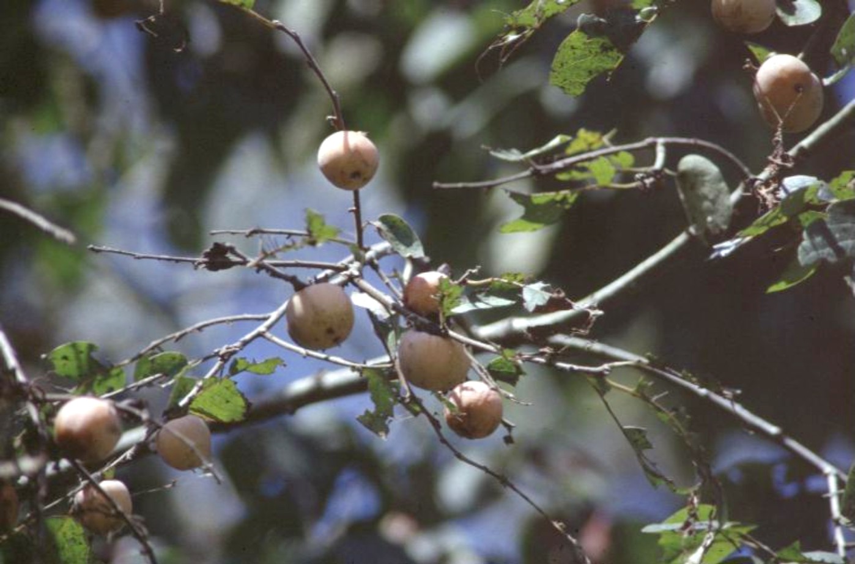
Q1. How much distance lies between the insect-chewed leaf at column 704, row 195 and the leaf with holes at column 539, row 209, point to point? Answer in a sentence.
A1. The actual distance between the insect-chewed leaf at column 704, row 195 and the leaf with holes at column 539, row 209 is close to 15.5 centimetres.

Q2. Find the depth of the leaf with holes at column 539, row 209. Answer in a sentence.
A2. The distance from the camera to the leaf with holes at column 539, row 209 is 106.4 centimetres.

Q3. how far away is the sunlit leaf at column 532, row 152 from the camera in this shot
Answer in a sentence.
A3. The camera is separated from the sunlit leaf at column 532, row 152 by 101.6 centimetres.

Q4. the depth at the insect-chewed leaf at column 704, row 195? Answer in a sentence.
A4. In this image, the depth of the insect-chewed leaf at column 704, row 195 is roughly 93.2 centimetres.

